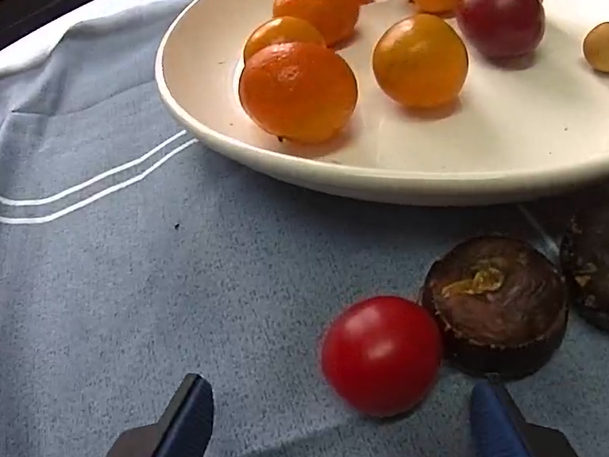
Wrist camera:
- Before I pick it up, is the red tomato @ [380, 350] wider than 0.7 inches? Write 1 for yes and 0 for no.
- 1
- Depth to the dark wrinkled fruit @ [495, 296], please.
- Around 5 inches
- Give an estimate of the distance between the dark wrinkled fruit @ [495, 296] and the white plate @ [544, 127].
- Around 4 inches
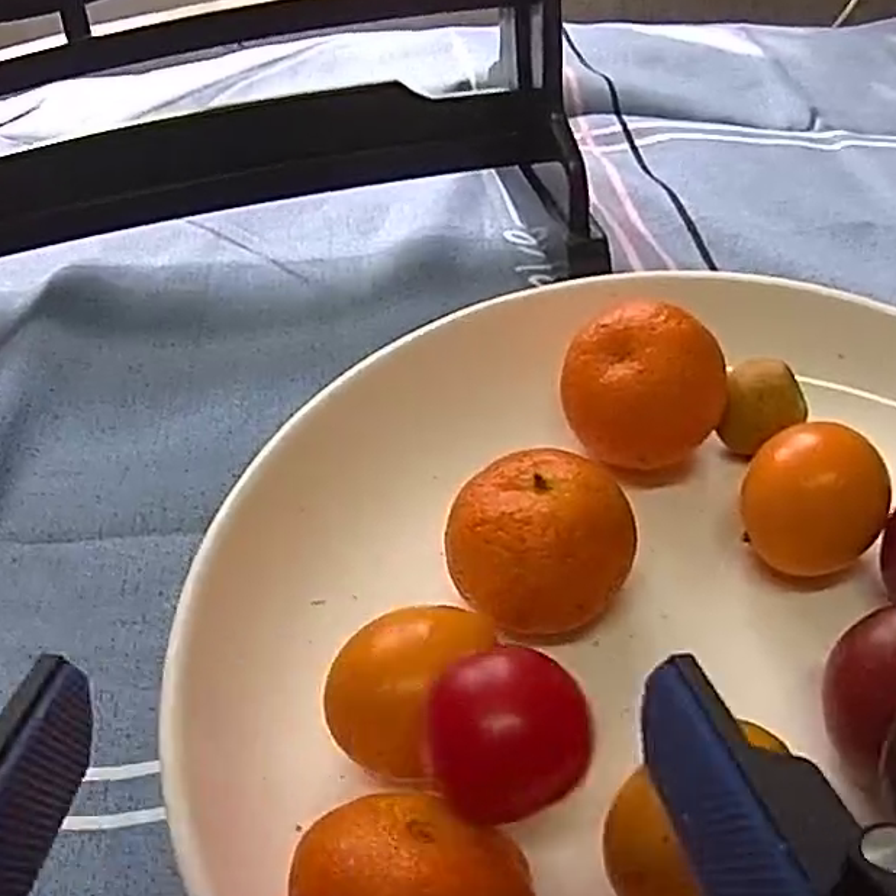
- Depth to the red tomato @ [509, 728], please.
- Around 5 inches
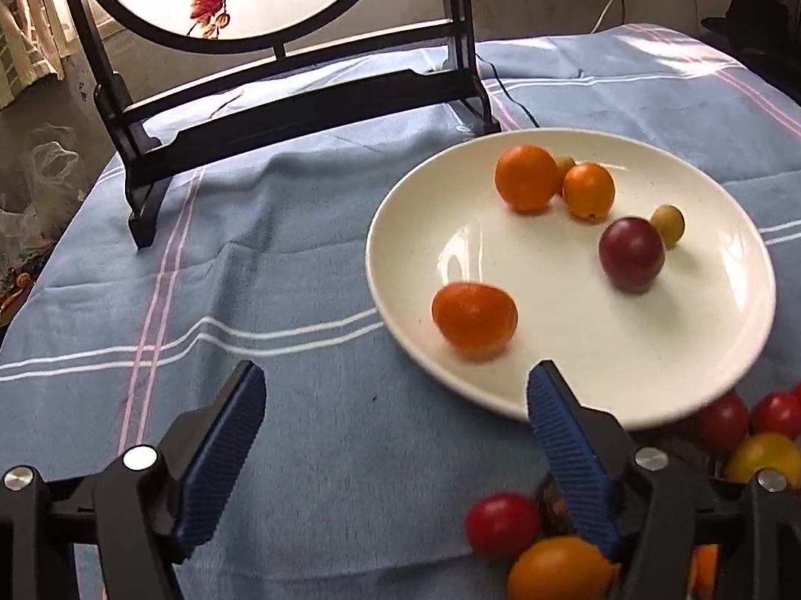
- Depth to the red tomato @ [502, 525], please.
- Around 6 inches
